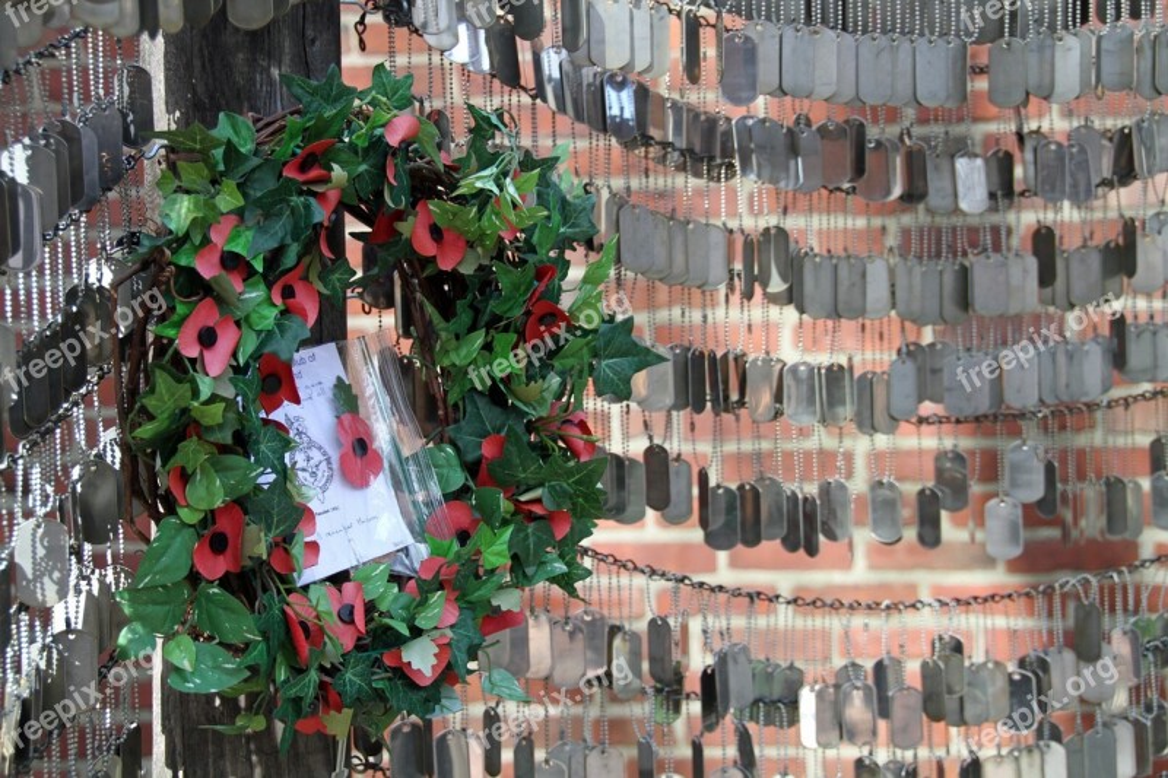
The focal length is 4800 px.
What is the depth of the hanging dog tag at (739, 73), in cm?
380.8
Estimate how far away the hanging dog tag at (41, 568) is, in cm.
351.4
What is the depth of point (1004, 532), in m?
3.905
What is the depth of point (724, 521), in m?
3.852
